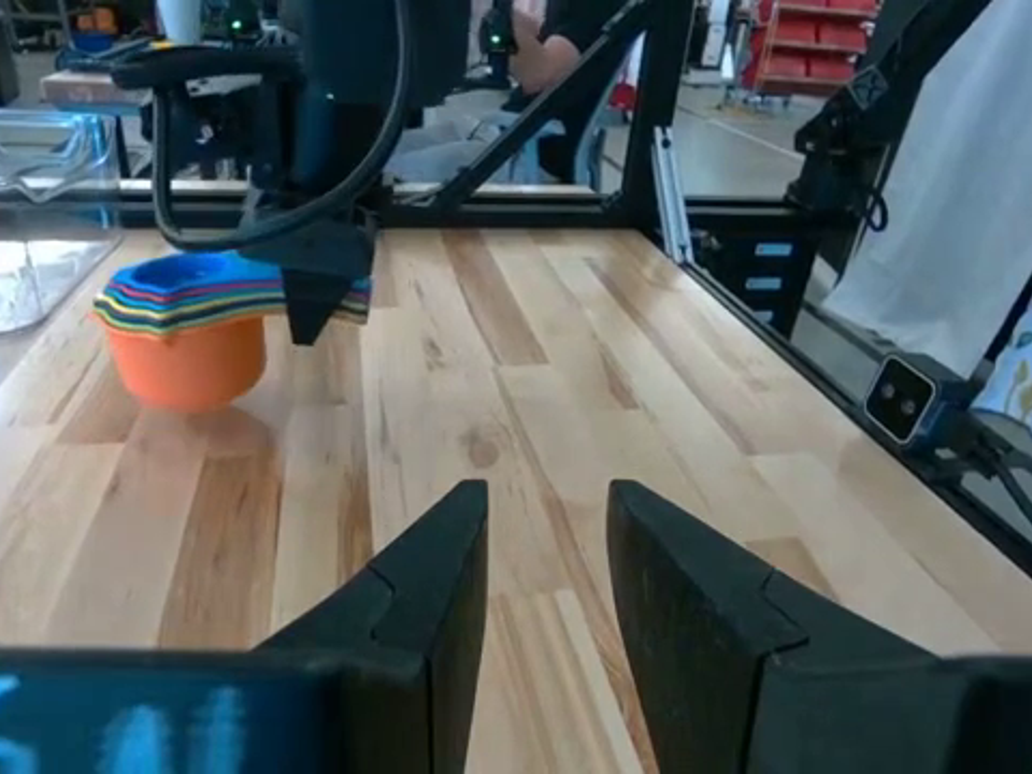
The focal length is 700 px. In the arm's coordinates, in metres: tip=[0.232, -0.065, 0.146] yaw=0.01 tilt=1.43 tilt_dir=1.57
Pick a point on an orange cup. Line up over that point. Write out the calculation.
Orange cup: at (190, 368)
Going straight down, the gripper lands: below the image
Offset right in the image ≈ -0.166 m
Offset up in the image ≈ 0.244 m
Image right, in the arm's axes = (cos(yaw), sin(yaw)) = (cos(0.01), sin(0.01)) = (1.000, 0.010)
Image up, in the arm's axes = (-sin(yaw), cos(yaw)) = (-0.010, 1.000)
Move = offset right * image right + offset up * image up = -0.166 * (1.000, 0.010) + 0.244 * (-0.010, 1.000) = (-0.168, 0.242) m
Goal = tip + move = (0.232, -0.065) + (-0.168, 0.242) = (0.064, 0.177) m
Distance to move = sqrt((-0.168)^2 + 0.242^2) = 0.295 m
Lined up to begin with (within 0.02 m)? 0.295 >= 0.02, so no
